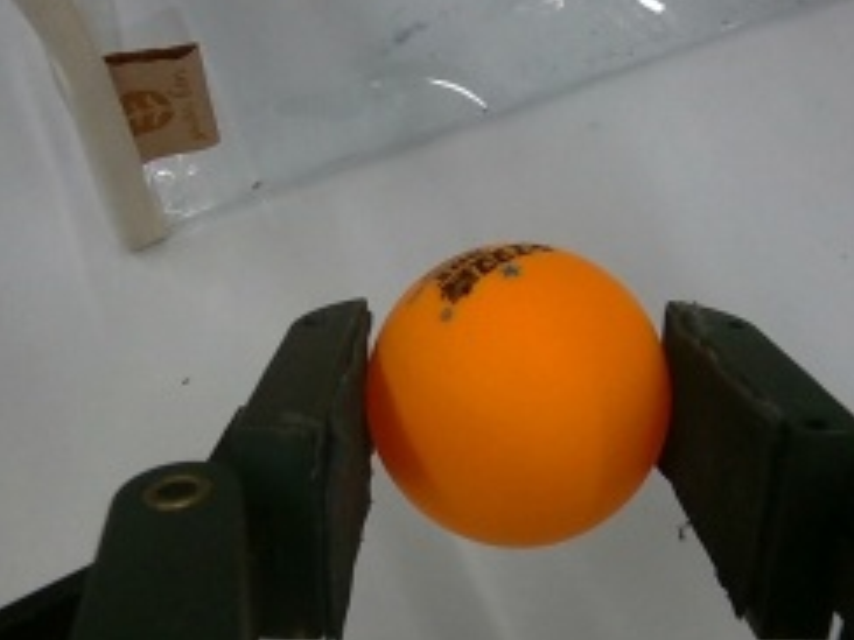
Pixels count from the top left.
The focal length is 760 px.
What's the orange ping-pong ball's width (centimeters)? Answer: My estimate is 3.3 cm.
